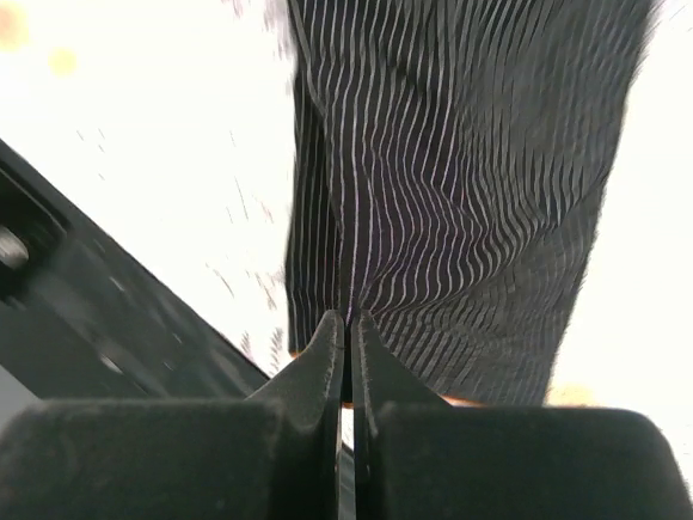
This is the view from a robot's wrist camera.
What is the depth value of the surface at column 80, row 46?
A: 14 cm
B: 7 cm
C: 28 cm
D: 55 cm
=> C
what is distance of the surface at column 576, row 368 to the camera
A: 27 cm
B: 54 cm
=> A
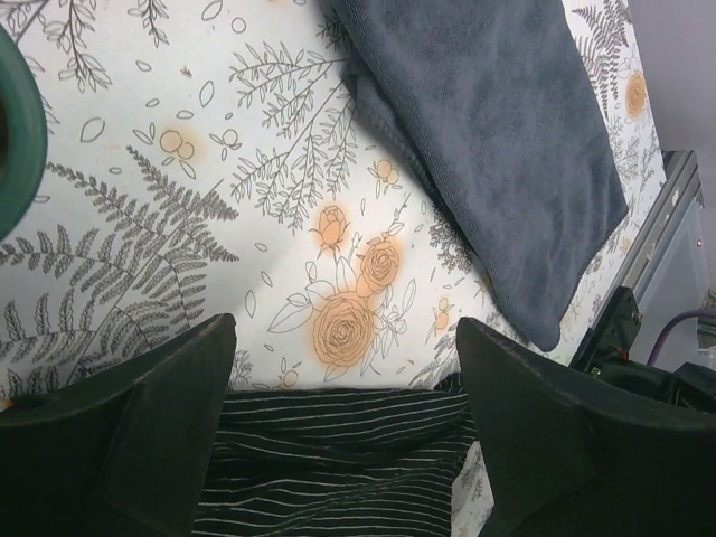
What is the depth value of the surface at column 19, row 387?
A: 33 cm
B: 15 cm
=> B
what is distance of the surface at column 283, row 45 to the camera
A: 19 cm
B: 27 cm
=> A
